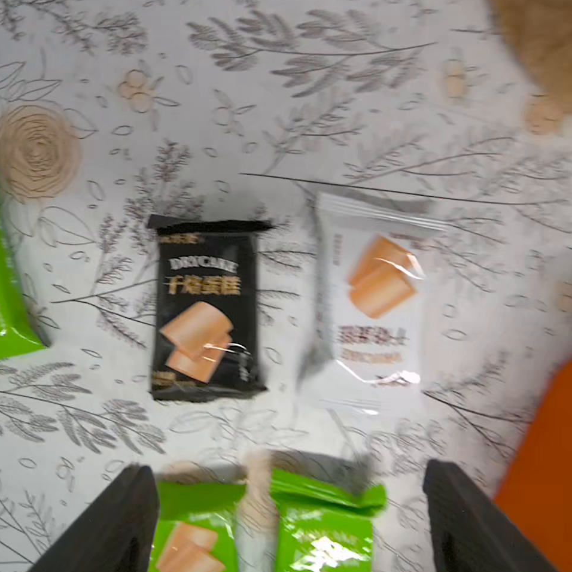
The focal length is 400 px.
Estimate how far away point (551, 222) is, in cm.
19.1
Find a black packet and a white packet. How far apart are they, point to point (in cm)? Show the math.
Black packet: pixel (201, 371), depth ≈ 17.4 cm
White packet: pixel (377, 281), depth ≈ 17.5 cm
Gap across the image ≈ 8.4 cm
Depth gap = 17.5 - 17.4 = 0.1 cm
Straight-line distance = sqrt(gap across the image^2 + depth gap^2) = sqrt(8.4^2 + 0.1^2) = 8.4 cm
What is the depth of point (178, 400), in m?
0.187
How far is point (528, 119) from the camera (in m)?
0.188
